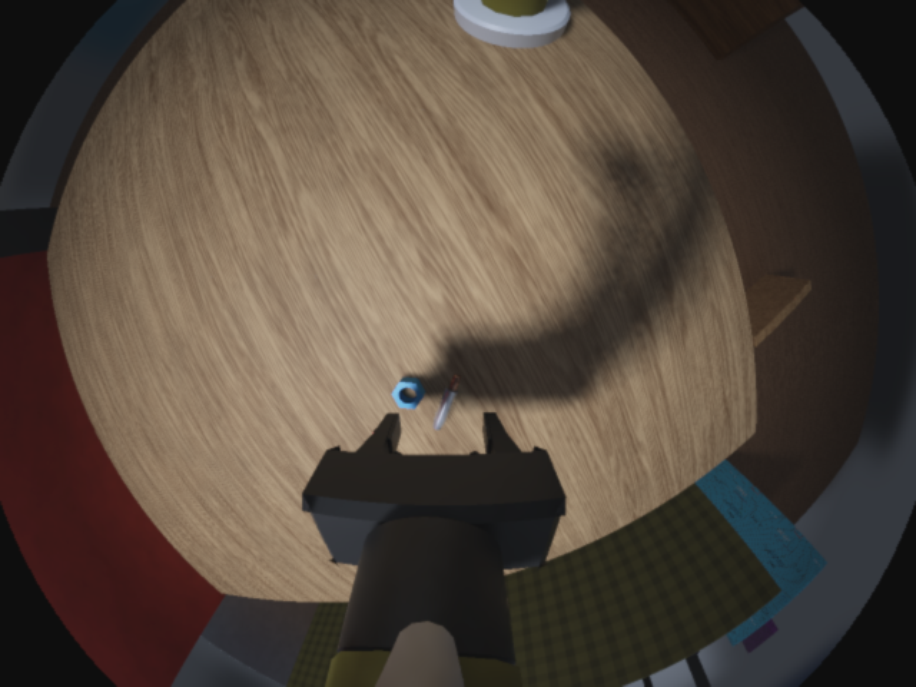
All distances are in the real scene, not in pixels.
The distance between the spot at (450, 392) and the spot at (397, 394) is 36 millimeters.
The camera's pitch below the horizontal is 76 degrees.
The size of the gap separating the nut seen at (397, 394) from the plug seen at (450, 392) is 12 millimeters.
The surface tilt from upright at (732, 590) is 0 degrees.
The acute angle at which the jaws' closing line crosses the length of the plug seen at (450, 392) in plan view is 69 degrees.
